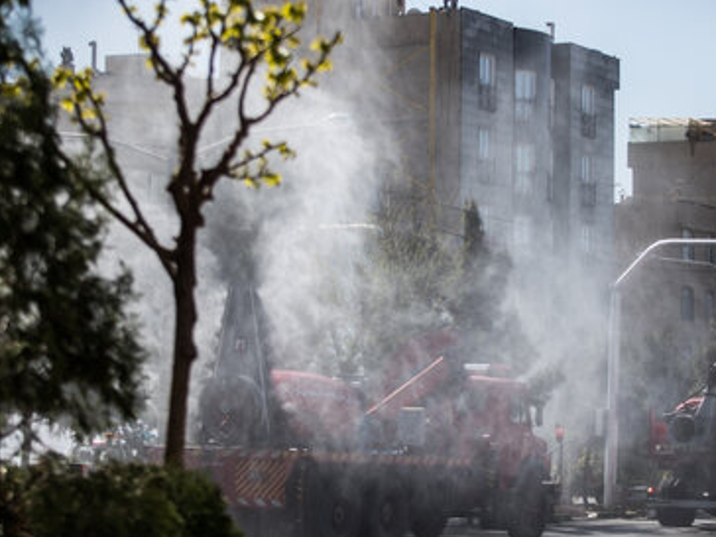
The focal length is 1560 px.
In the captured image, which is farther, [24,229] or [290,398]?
[290,398]

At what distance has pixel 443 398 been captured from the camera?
27990 millimetres

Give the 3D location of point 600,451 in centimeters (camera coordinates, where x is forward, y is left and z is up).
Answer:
(4349, -681, -513)

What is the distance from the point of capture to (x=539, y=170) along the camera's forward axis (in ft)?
219

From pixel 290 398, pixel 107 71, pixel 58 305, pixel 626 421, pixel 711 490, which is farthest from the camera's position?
pixel 107 71

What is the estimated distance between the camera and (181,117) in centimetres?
783

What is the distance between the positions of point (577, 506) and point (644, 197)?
129 feet

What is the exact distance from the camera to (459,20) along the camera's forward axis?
62796 mm

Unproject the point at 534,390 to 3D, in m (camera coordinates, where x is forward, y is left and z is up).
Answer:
(30.87, -3.50, -2.42)

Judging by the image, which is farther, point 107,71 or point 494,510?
point 107,71

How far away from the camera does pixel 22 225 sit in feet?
22.3

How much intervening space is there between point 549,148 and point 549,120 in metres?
1.19

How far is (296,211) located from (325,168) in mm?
4187

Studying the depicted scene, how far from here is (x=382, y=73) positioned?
212 ft

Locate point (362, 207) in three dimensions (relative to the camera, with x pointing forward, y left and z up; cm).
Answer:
(3926, -13, 153)

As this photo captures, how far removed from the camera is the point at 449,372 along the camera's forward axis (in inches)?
1097

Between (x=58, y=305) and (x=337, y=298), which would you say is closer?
(x=58, y=305)

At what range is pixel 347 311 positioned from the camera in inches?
1334

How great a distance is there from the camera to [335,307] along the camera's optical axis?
110ft

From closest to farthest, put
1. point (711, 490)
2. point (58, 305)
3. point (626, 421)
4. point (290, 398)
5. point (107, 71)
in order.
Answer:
point (58, 305), point (290, 398), point (711, 490), point (626, 421), point (107, 71)

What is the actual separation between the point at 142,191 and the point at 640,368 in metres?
16.9

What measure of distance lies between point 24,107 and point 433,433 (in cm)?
2122

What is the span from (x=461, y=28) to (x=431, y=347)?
3628cm
